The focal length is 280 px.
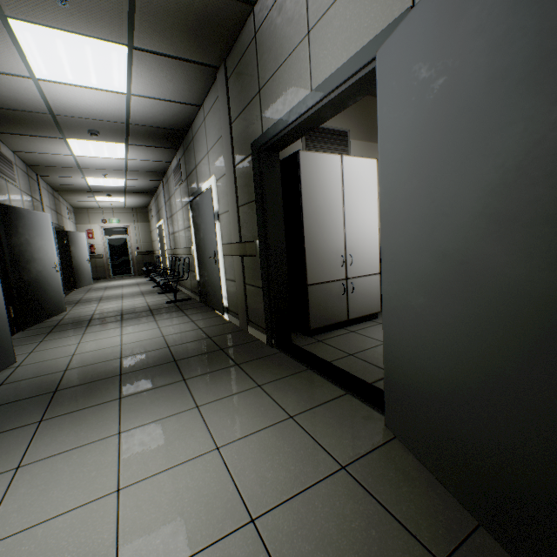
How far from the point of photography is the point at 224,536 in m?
1.12

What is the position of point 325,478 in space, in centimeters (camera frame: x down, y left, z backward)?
(97, -23, -135)

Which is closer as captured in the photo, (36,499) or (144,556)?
(144,556)

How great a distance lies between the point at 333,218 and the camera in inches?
131

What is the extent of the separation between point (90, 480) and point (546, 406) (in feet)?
6.47

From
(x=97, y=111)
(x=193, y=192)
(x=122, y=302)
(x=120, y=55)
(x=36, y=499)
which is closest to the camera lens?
(x=36, y=499)

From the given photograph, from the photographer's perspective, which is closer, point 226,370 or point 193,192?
point 226,370

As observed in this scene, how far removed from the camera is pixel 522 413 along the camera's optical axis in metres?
0.87

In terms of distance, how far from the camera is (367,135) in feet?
14.3

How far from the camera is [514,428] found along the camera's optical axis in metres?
0.89

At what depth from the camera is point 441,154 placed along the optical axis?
1.07m

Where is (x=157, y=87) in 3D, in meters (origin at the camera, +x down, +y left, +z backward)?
(-2.53, 1.60, -3.69)

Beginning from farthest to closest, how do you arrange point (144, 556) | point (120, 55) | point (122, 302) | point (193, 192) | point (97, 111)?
point (122, 302)
point (193, 192)
point (97, 111)
point (120, 55)
point (144, 556)

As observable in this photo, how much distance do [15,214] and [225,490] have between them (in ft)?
18.5

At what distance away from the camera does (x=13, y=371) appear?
2.95m

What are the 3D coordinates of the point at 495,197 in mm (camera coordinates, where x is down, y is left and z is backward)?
(-258, -687, -881)

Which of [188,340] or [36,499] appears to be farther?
[188,340]

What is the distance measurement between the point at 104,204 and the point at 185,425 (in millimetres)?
13039

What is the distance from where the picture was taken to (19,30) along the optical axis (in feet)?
8.56

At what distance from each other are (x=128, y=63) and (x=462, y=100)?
3.75 metres

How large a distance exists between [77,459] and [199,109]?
462cm

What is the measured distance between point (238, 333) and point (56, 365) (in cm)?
200

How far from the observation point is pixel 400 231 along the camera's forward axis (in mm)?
1340
